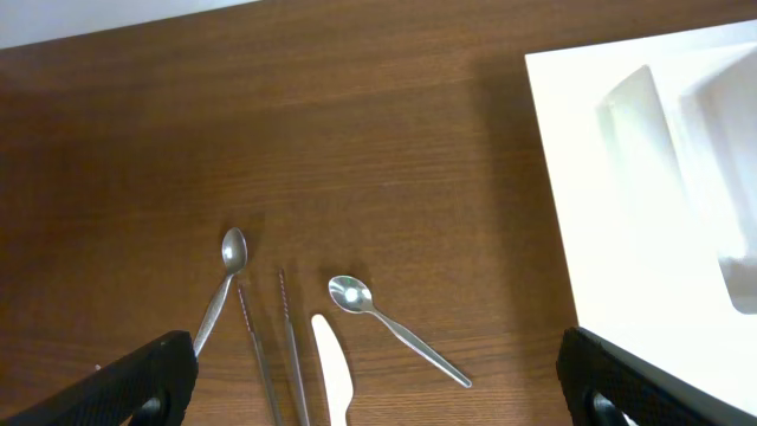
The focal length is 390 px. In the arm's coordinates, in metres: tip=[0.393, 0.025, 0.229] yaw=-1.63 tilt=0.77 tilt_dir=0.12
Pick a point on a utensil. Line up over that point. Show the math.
Utensil: at (348, 290)
Where the gripper would land: (427, 337)
Gap right in the image ≈ -0.066 m
Gap up in the image ≈ 0.038 m
Image right, in the arm's axes = (cos(yaw), sin(yaw)) = (cos(-1.63), sin(-1.63)) = (-0.059, -0.998)
Image up, in the arm's axes = (-sin(yaw), cos(yaw)) = (0.998, -0.059)
Move = gap right × image right + gap up × image up = -0.066 × (-0.059, -0.998) + 0.038 × (0.998, -0.059) = (0.042, 0.064) m
Target = tip + move = (0.393, 0.025) + (0.042, 0.064) = (0.435, 0.089) m
Length of the move = √(0.042² + 0.064²) = 0.077 m
Lined up to begin with (within 0.02 m)? 0.077 ≥ 0.02, so no
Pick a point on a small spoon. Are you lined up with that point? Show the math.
Small spoon: at (232, 246)
Where the gripper would land: (427, 337)
Gap right in the image ≈ -0.175 m
Gap up in the image ≈ 0.078 m
Image right, in the arm's axes = (cos(yaw), sin(yaw)) = (cos(-1.63), sin(-1.63)) = (-0.059, -0.998)
Image up, in the arm's axes = (-sin(yaw), cos(yaw)) = (0.998, -0.059)
Move = gap right × image right + gap up × image up = -0.175 × (-0.059, -0.998) + 0.078 × (0.998, -0.059) = (0.088, 0.170) m
Target = tip + move = (0.393, 0.025) + (0.088, 0.170) = (0.481, 0.195) m
Length of the move = √(0.088² + 0.170²) = 0.191 m
Lined up (within 0.02 m)? 0.191 ≥ 0.02, so no
